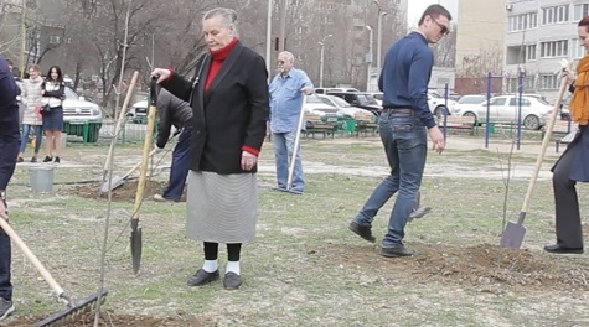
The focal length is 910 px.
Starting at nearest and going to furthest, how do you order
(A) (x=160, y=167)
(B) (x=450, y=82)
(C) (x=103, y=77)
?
1. (A) (x=160, y=167)
2. (C) (x=103, y=77)
3. (B) (x=450, y=82)

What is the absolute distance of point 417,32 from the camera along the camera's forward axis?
6.98 metres

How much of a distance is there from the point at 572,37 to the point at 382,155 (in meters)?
50.9

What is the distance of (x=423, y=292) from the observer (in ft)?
19.6

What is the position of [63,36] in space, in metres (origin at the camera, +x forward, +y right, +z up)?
(51.82, -13.09, 7.23)

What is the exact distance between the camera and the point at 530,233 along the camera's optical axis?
8762 millimetres

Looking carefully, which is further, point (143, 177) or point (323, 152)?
point (323, 152)

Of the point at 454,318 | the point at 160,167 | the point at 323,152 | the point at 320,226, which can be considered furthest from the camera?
the point at 323,152

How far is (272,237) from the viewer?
7.97 metres

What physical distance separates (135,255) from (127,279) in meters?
0.45

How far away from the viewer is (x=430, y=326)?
5165 millimetres

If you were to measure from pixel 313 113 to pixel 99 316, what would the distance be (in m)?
25.7

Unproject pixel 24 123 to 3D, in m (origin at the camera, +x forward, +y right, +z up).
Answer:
(15.20, -4.48, 0.67)

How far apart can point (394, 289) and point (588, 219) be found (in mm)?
4626

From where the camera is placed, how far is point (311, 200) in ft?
35.6

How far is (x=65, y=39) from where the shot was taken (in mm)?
52073

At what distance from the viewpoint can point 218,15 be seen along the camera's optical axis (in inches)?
228

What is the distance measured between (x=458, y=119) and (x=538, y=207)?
2543 centimetres

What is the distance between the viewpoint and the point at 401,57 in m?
6.81

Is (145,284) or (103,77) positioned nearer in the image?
(145,284)

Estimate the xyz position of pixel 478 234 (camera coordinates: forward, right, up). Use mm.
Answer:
(8543, 1741, -677)

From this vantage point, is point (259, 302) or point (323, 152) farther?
point (323, 152)

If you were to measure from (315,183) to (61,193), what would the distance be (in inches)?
146
